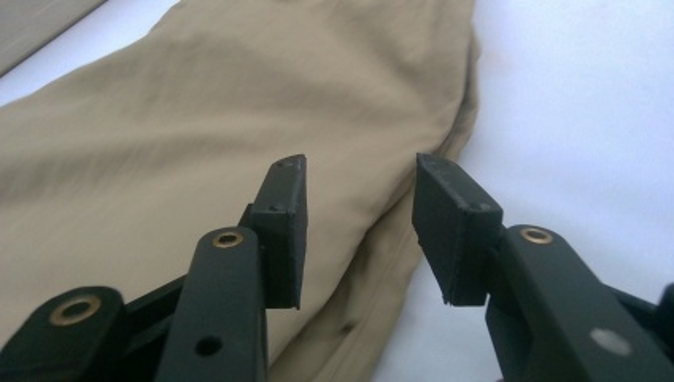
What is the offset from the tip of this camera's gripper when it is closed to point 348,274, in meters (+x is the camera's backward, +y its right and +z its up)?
(-0.036, -0.004, -0.029)

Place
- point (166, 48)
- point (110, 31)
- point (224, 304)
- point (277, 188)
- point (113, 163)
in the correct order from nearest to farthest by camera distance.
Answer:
point (224, 304)
point (277, 188)
point (113, 163)
point (166, 48)
point (110, 31)

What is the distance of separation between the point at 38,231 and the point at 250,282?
173 mm

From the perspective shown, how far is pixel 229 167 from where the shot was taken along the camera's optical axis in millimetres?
172

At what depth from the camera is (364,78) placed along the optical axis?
191mm

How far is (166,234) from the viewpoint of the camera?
158mm

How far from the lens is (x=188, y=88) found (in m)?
0.200

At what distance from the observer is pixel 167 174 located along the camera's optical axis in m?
0.176

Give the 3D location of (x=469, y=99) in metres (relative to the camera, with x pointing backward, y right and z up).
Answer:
(-0.194, 0.075, 0.051)

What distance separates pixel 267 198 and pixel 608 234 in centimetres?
14.7

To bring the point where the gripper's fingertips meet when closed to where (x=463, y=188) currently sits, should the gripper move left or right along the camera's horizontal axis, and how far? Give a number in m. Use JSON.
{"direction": "right", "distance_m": 0.021}

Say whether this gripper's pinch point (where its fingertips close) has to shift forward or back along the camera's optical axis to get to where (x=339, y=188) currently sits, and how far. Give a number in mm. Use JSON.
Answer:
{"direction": "forward", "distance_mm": 41}

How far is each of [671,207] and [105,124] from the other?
28.4 cm

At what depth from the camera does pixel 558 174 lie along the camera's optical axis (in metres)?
0.163

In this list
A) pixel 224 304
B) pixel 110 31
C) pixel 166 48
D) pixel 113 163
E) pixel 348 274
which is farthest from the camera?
pixel 110 31

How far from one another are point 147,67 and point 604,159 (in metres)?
0.254

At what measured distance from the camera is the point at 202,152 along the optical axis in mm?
179

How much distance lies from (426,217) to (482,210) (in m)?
0.020

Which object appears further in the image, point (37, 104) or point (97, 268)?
point (37, 104)

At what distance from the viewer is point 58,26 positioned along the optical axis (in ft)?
1.007

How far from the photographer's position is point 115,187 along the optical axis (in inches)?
6.96

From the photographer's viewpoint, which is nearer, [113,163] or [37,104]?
[113,163]

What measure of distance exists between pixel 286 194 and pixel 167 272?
93 millimetres

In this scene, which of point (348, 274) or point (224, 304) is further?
point (348, 274)

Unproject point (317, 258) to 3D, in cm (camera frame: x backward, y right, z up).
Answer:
(-13.7, -0.8, -2.7)

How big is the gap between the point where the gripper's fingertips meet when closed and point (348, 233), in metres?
0.030

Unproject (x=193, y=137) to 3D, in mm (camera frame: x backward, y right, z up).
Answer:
(-183, -76, 28)
